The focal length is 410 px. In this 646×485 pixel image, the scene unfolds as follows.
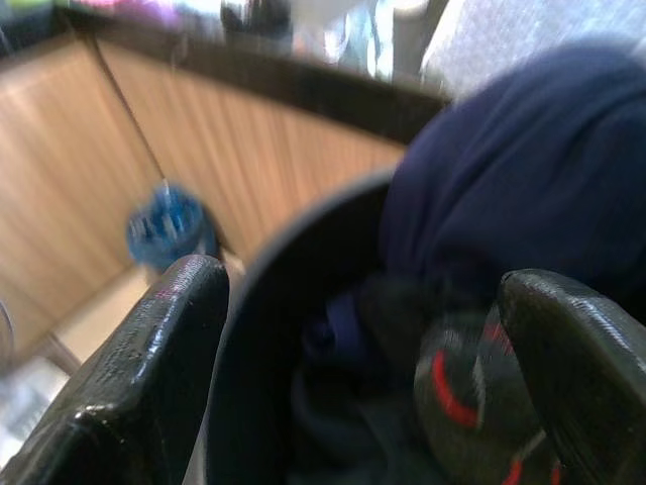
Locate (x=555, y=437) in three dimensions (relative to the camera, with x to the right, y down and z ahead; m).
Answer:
(0.044, 0.038, 0.079)

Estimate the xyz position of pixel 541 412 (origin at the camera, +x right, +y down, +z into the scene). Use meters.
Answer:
(0.045, 0.036, 0.085)

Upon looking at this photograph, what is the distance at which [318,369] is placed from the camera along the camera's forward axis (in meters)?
0.260

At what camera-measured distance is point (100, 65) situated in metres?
0.956

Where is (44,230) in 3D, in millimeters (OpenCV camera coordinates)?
(-733, -29, 1062)

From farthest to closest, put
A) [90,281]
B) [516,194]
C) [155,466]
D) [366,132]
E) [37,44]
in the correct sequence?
1. [90,281]
2. [37,44]
3. [366,132]
4. [516,194]
5. [155,466]

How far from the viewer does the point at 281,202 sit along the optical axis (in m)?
0.852

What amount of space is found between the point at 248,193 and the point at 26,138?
0.533m

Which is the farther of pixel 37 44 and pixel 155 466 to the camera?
pixel 37 44

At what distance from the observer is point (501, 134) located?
0.181 m

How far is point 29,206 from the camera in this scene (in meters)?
1.007

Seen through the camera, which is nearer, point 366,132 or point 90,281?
point 366,132

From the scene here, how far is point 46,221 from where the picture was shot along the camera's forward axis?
41.47 inches

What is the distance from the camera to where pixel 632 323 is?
0.072 m

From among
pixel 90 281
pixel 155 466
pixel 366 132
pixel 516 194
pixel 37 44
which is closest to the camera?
pixel 155 466

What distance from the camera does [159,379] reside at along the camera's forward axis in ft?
0.206

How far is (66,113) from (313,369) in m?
1.003

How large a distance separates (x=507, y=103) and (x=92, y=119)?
107.7cm

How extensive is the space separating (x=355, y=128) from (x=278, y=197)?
1.057 feet

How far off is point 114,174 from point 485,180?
113.5cm

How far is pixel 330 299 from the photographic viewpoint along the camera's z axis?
0.279 m

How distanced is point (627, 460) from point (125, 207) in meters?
1.287

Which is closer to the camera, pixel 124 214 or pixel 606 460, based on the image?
pixel 606 460
